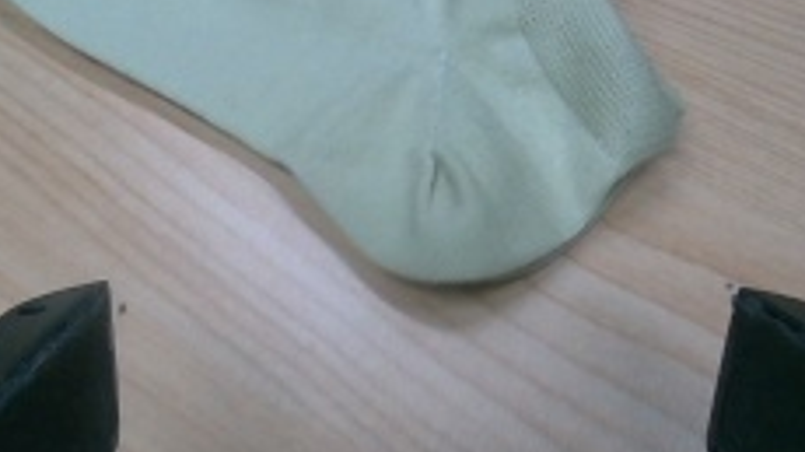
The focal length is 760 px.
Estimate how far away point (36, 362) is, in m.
0.07
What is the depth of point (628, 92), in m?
0.15
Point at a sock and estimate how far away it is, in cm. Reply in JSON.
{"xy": [428, 71], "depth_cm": 17.3}
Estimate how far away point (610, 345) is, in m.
0.14
